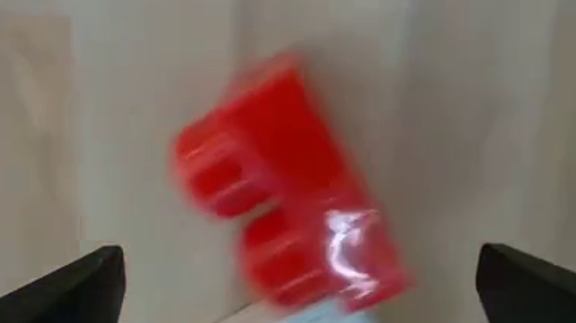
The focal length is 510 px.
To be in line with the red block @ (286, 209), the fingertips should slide 0.4 centimeters left.
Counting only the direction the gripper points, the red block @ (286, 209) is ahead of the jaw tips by 1.5 centimeters.
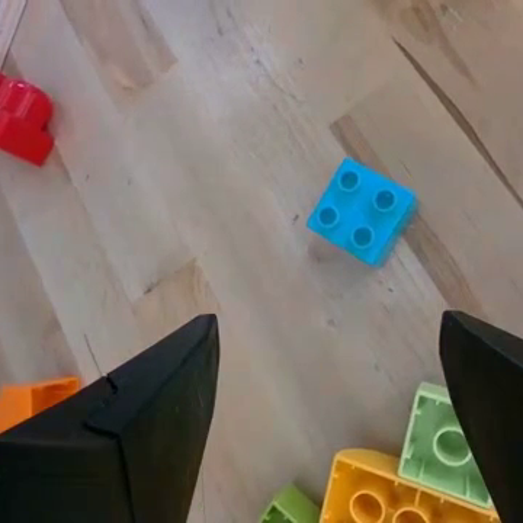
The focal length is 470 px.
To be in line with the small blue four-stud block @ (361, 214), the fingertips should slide 1.5 centimeters right.
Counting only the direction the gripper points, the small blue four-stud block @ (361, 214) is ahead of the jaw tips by 8.2 centimeters.
